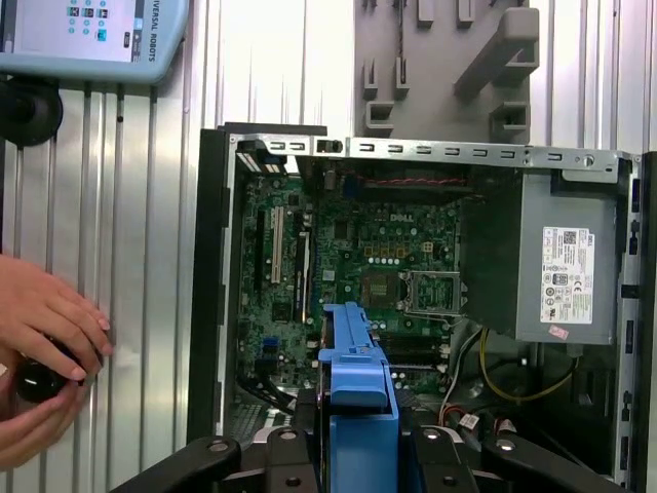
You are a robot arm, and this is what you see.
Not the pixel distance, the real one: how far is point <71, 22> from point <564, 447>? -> I get 69.2cm.
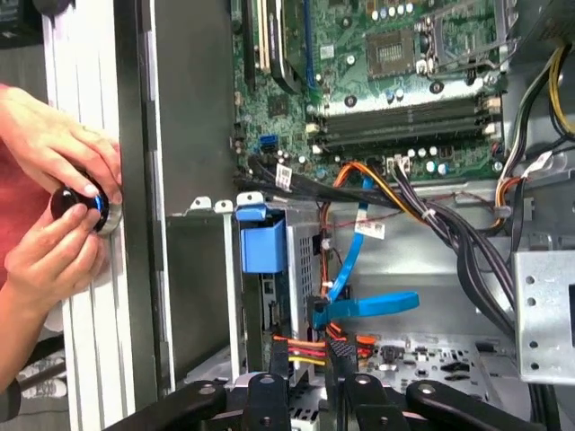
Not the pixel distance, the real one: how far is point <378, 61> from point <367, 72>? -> I get 1.3cm.
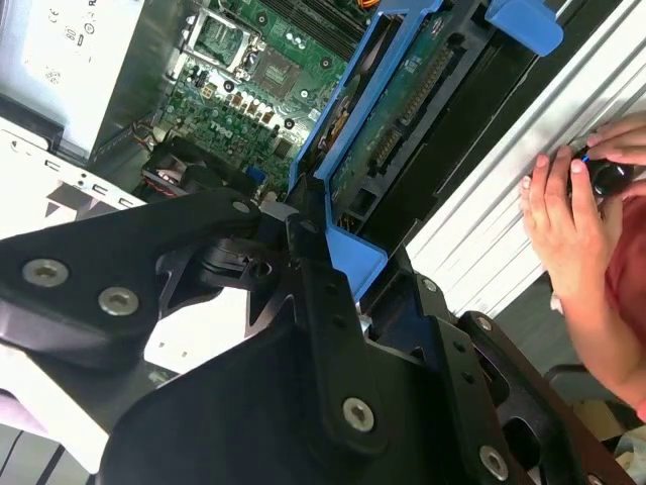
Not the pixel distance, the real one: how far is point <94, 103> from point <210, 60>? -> I get 15.0cm.
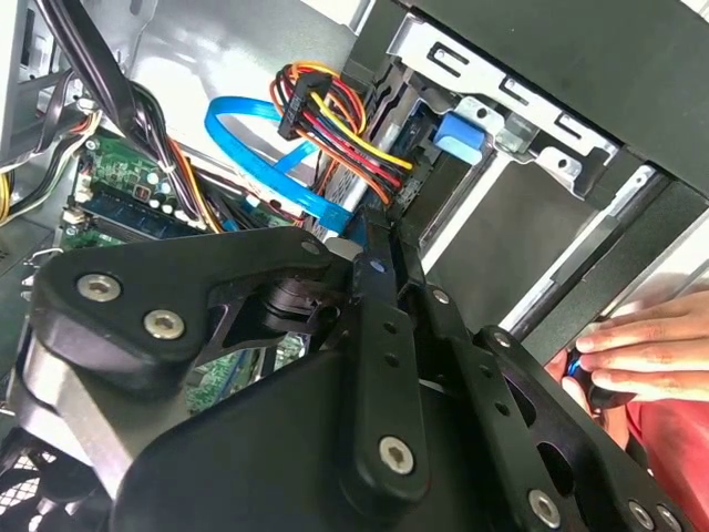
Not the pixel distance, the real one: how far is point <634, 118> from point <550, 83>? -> I get 3.0cm.
